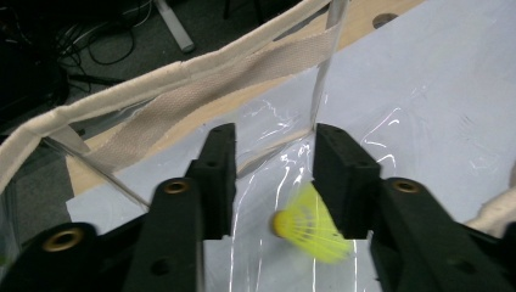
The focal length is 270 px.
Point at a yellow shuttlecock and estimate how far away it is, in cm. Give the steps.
Location: (303, 225)
Opposite edges: (289, 202), (327, 262)
Size in the image = √((327 - 289)² + (262 - 202)²) = 71 px
True size ≈ 7.1 cm
Distance = focal length × true size / size in the image = 270 × 7.1 / 71 = 27.0 cm
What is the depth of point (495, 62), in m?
0.349
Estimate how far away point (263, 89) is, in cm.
37.4
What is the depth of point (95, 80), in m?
1.357
